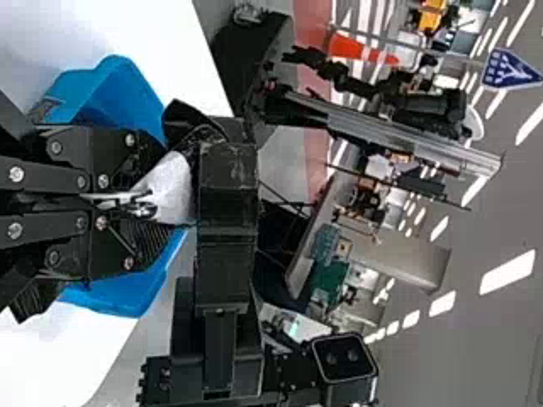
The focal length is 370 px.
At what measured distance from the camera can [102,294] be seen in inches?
19.34

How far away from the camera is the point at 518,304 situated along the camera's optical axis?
141.73 inches

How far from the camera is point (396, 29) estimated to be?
746.8 centimetres

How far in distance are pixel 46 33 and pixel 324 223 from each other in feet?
8.508

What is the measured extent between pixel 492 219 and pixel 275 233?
3.849 metres

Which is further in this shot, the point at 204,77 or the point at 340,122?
the point at 340,122

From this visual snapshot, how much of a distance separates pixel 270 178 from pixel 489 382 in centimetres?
303.1

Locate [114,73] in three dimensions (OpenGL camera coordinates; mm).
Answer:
(-157, 130, -374)

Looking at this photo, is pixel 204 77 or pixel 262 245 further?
pixel 262 245

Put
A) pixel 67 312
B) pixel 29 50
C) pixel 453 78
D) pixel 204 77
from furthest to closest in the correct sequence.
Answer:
pixel 453 78, pixel 204 77, pixel 67 312, pixel 29 50

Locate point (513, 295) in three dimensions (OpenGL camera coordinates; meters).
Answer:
(2.585, -0.991, -3.771)

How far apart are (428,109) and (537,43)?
6.414 metres

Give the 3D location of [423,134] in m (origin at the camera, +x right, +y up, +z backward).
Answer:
(0.753, 0.341, -1.778)

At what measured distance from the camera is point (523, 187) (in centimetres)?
451.6

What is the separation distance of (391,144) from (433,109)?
0.897 ft

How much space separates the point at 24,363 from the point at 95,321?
0.119m

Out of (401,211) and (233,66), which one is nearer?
(233,66)

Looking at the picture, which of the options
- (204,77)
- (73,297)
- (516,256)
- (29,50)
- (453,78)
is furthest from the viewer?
(453,78)

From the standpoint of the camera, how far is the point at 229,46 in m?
1.853

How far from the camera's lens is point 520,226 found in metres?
4.229

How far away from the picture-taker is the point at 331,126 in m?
1.931

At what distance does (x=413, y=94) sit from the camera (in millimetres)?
1685

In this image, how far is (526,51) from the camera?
256.71 inches
